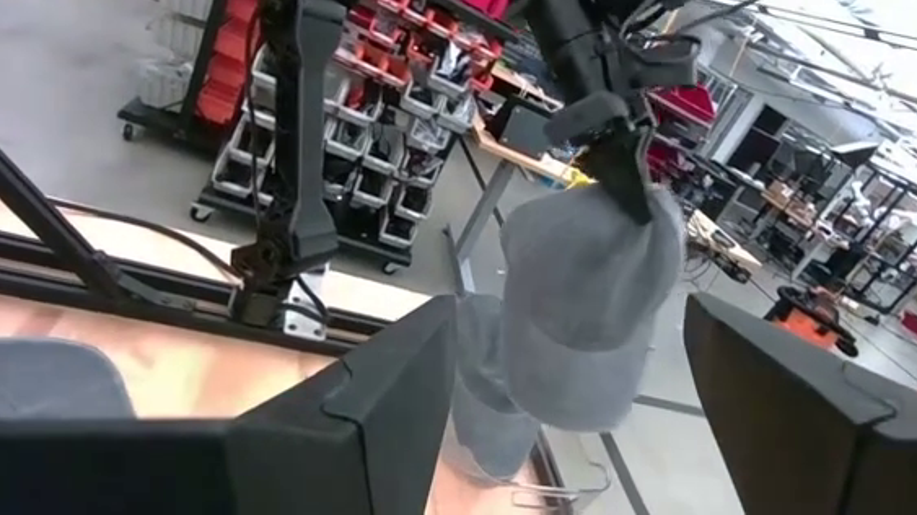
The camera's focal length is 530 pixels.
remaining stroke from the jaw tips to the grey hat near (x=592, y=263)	27.9 centimeters.
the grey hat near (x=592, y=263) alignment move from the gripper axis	Right 4.8 centimeters, down 11.7 centimeters.
